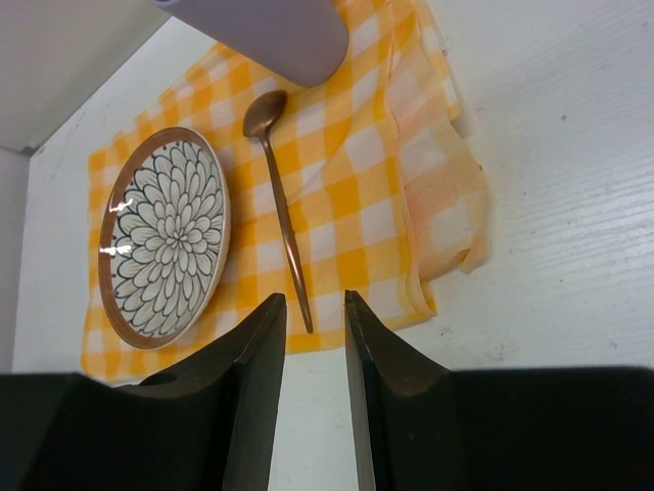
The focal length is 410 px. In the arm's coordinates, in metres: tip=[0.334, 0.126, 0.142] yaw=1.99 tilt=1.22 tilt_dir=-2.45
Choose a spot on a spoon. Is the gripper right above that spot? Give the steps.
Spoon: pixel (281, 220)
Where the gripper would land: (440, 320)
Gap right in the image ≈ -0.112 m
Gap up in the image ≈ 0.081 m
Image right, in the arm's axes = (cos(yaw), sin(yaw)) = (cos(1.99), sin(1.99)) = (-0.407, 0.913)
Image up, in the arm's axes = (-sin(yaw), cos(yaw)) = (-0.913, -0.407)
Move = gap right × image right + gap up × image up = -0.112 × (-0.407, 0.913) + 0.081 × (-0.913, -0.407) = (-0.028, -0.135) m
New position = tip + move = (0.334, 0.126) + (-0.028, -0.135) = (0.306, -0.009) m
Length of the move = √((-0.028)² + (-0.135)²) = 0.138 m
Lined up (within 0.02 m)? 0.138 ≥ 0.02, so no
